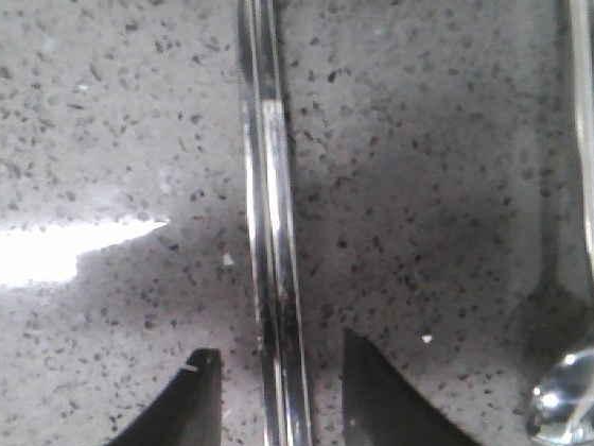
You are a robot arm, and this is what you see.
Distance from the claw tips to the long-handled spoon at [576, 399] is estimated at 8.2 cm.
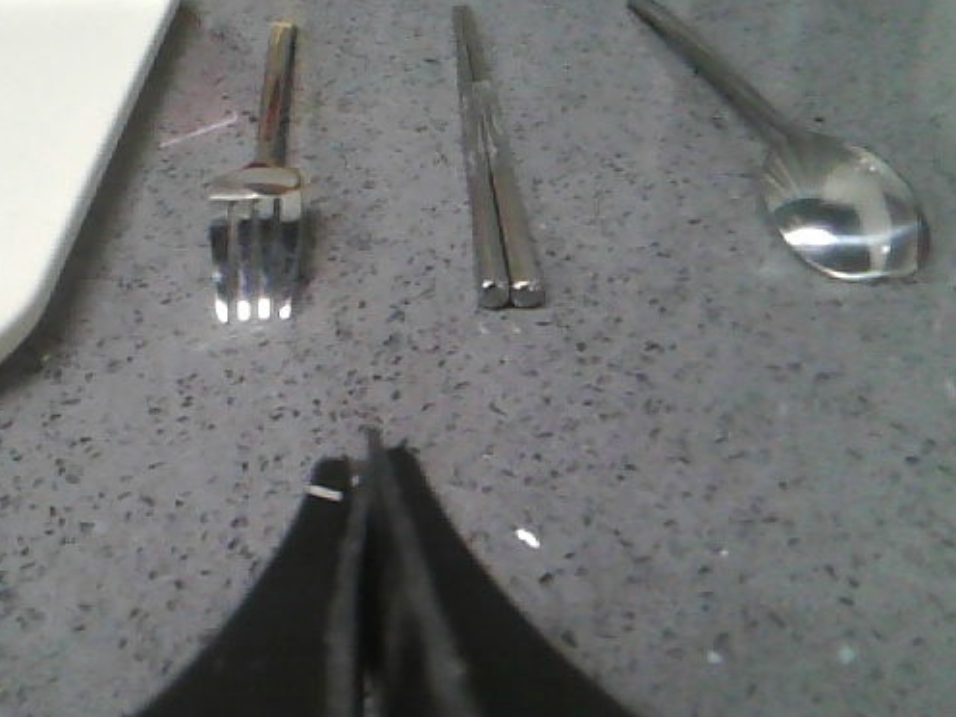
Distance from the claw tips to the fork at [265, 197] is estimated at 13.5 cm.
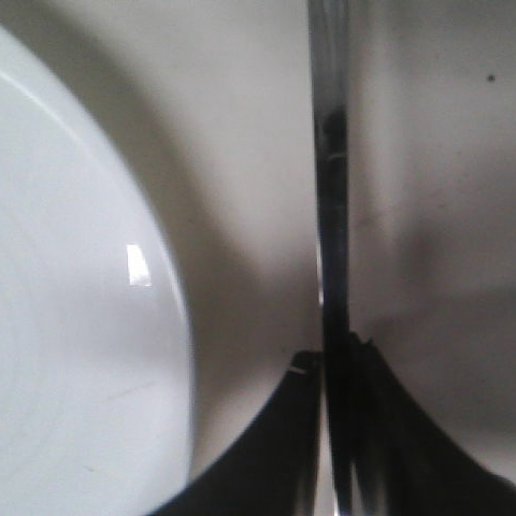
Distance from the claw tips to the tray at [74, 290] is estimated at 7.1 cm.
